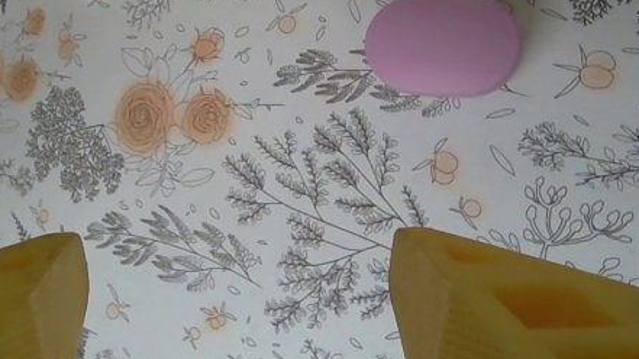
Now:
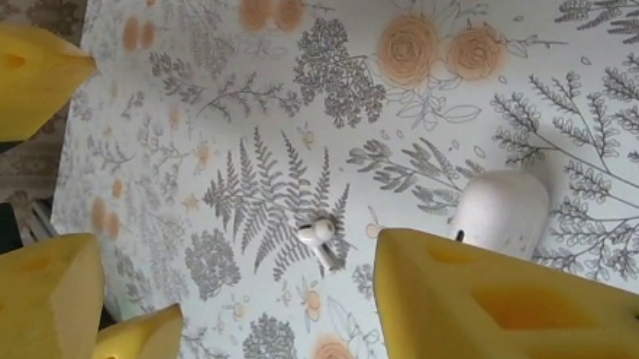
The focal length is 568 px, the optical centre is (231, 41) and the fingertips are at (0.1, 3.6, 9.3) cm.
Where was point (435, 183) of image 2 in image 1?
[174, 250]
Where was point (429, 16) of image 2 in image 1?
[165, 83]
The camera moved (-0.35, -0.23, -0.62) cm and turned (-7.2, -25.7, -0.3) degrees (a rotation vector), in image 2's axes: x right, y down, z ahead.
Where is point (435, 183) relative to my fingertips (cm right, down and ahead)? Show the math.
Same point in image 1: (174, 250)
Lens distortion: small
Without the rotation = (174, 250) rotated by (7.2, 25.7, 0.3) degrees = (434, 181)
Disparity in y = 181 − 183 = -2 px, too small to triangulate
Depth by eye ≈ 29.2 cm
Right of the camera = (x − centre x) × depth / focal length = (435 − 231) × 29.2 / 568 = 10.5 cm
Down from the camera = (y − centre y) × depth / focal length = (183 − 41) × 29.2 / 568 = 7.3 cm
Offset = (right, down, depth) − fingertips = (10.5, 7.3, 29.2) − (0.1, 3.6, 9.3) = (10.4, 3.7, 19.9) cm
Is that point where the fingertips would close? no
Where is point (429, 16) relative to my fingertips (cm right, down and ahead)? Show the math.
Same point in image 1: (165, 83)
Lens distortion: small
Without the rotation = (165, 83) rotated by (7.2, 25.7, 0.3) degrees = (428, 11)
Disparity in y = 11 − 16 = -5 px, too small to triangulate
Depth by eye ≈ 30.7 cm
Right of the camera = (x − centre x) × depth / focal length = (429 − 231) × 30.7 / 568 = 10.7 cm
Down from the camera = (y − centre y) × depth / focal length = (16 − 41) × 30.7 / 568 = -1.4 cm
Offset = (right, down, depth) − fingertips = (10.7, -1.4, 30.7) − (0.1, 3.6, 9.3) = (10.6, -5.0, 21.4) cm
Is that point where the fingertips would close? no
